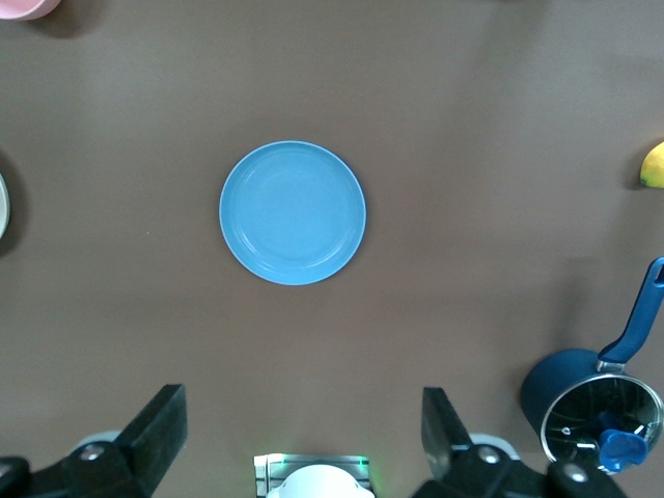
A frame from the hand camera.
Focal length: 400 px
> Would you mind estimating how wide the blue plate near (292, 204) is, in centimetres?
About 20.2 centimetres
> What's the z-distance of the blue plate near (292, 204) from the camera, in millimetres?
About 564 millimetres
